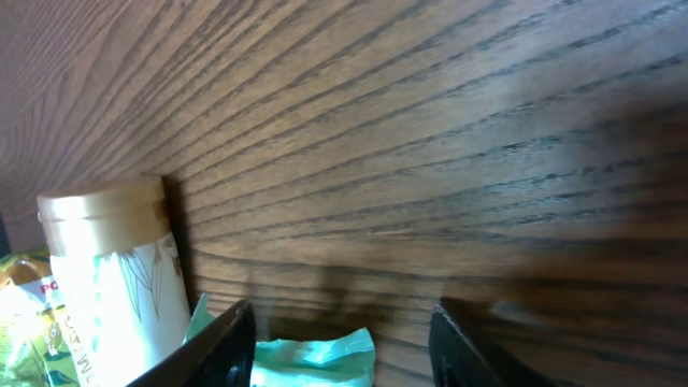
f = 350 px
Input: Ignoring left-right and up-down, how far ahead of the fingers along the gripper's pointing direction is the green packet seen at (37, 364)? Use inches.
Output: 2.5 inches
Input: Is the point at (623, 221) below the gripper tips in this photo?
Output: no
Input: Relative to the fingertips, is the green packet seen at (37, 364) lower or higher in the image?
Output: lower
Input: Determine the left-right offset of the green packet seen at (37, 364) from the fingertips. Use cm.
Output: left: 17.1 centimetres
